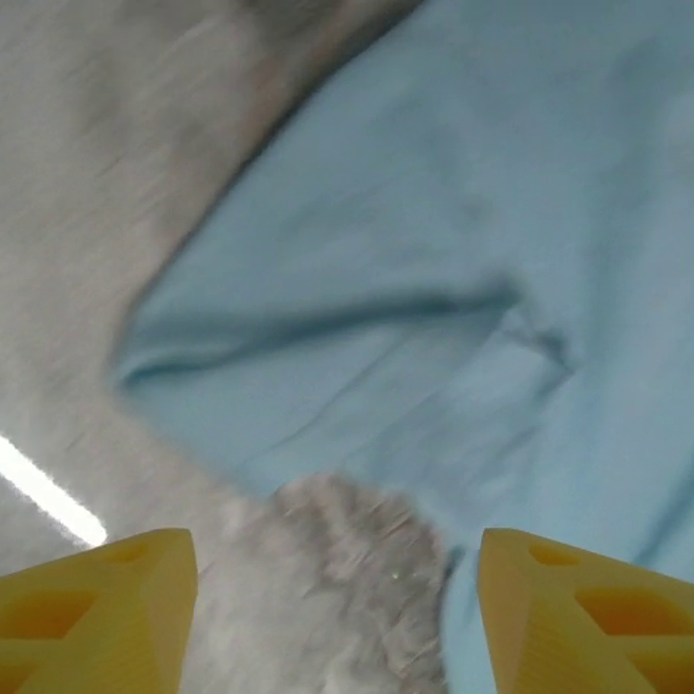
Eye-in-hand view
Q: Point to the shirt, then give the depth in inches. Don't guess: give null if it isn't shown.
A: (511, 291), 8.4 inches
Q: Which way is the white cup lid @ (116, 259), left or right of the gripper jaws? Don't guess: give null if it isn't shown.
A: null
